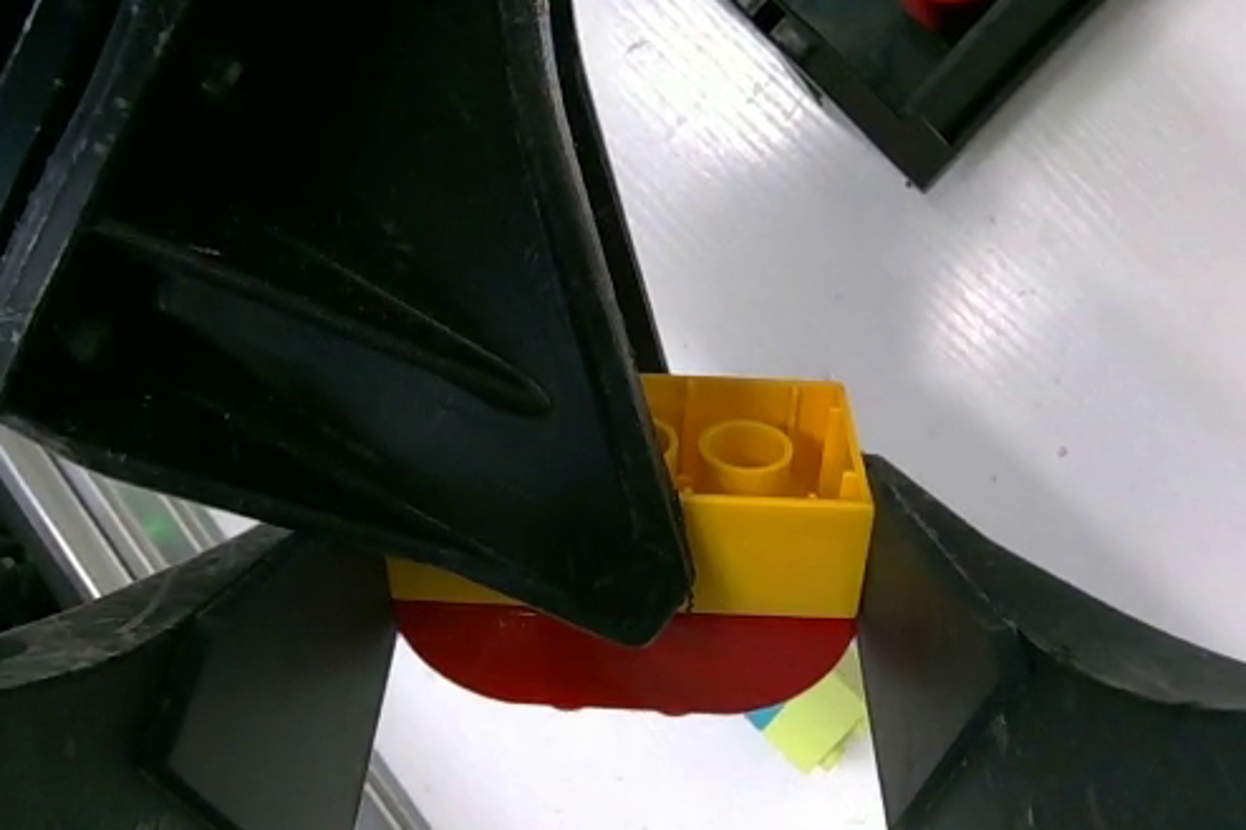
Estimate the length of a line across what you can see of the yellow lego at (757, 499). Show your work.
Actual size ≈ 3.4 cm
Edge pixels: (757, 379), (757, 614)
Apparent size = 614 − 379 = 235 px
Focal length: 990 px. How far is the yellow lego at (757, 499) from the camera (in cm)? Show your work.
Depth = focal length × actual size ÷ apparent size = 990 × 3.4 ÷ 235 = 14.3 cm
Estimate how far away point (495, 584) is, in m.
0.11
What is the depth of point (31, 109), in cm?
7.9
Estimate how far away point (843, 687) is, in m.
0.31
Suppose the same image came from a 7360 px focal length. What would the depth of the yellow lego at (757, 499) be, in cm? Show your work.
Depth = focal length × actual size ÷ apparent size = 7360 × 3.4 ÷ 235 = 106.5 cm
